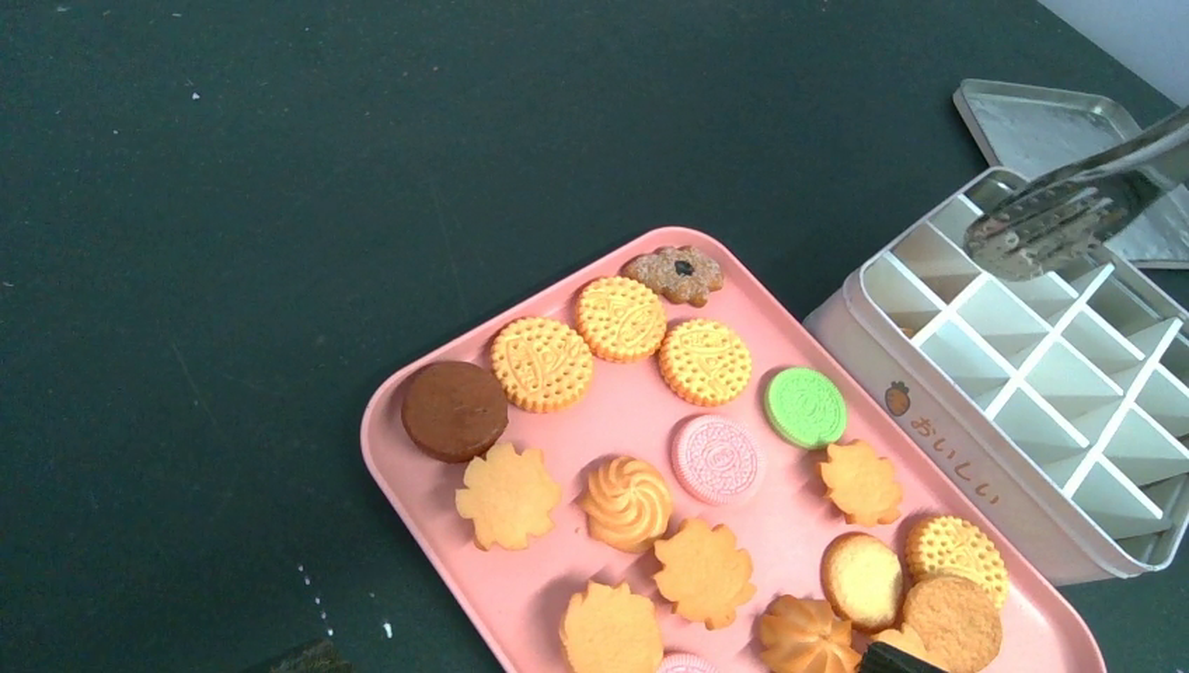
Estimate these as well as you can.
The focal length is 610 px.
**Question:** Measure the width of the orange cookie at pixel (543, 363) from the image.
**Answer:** 46 mm

